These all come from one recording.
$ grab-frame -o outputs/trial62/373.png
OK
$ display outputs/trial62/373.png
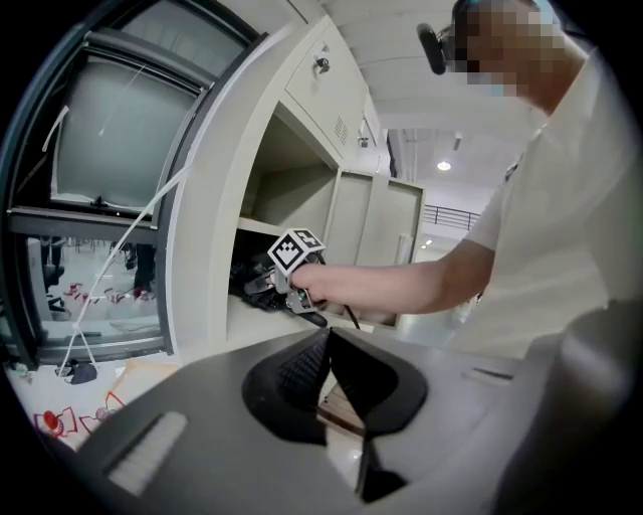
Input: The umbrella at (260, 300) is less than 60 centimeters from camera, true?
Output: Yes
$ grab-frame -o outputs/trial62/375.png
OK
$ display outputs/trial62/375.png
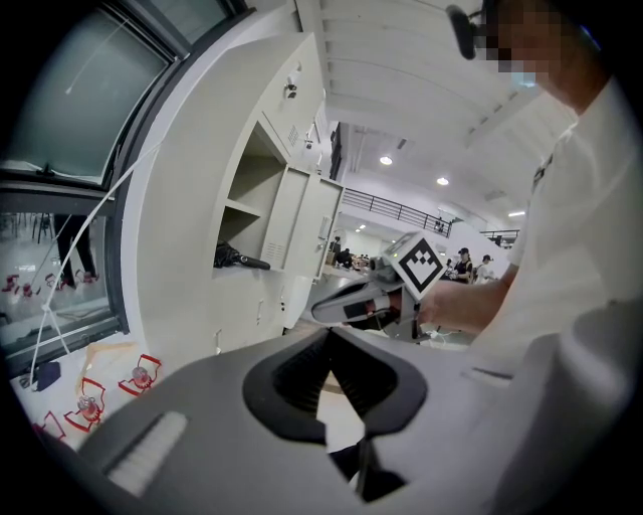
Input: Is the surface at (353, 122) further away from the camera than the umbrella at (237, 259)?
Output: Yes
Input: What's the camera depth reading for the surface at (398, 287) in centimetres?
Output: Around 17.1 centimeters
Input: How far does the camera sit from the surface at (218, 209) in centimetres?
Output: Around 29.5 centimeters
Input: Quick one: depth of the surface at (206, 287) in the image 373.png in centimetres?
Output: Around 17.9 centimeters
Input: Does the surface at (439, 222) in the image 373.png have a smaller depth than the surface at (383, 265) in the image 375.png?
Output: No
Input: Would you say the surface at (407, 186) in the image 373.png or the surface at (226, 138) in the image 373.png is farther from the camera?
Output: The surface at (407, 186) in the image 373.png
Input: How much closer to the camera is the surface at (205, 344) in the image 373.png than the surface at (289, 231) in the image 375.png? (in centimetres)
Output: 40.5 centimeters
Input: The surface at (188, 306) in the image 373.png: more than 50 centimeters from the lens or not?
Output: No
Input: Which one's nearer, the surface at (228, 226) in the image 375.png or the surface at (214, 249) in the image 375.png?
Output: The surface at (214, 249) in the image 375.png
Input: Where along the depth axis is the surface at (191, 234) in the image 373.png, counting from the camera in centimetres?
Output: Around 19.8 centimeters
